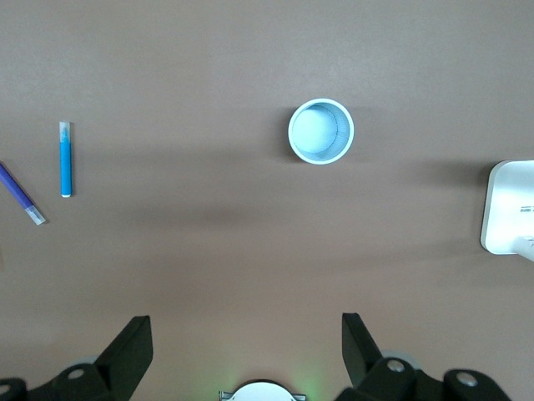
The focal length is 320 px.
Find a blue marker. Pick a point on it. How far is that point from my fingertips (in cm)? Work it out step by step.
Where the fingertips would meet: pixel (247, 319), depth ≈ 16.4 cm
Blue marker: pixel (65, 169), depth ≈ 55.4 cm
Forward = object depth - fingertip depth = 55.4 - 16.4 = 39.0 cm
Right of the fingertips ≈ -34.1 cm
Down from the fingertips ≈ -11.6 cm
Straight-line distance = √(forward² + right² + down²) = √(39.0² + (-34.1)² + (-11.6)²) = 53.1 cm
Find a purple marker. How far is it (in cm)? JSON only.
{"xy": [6, 179], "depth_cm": 56.3}
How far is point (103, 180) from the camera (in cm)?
56.9
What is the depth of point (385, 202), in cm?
56.8
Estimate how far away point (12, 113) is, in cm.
54.0
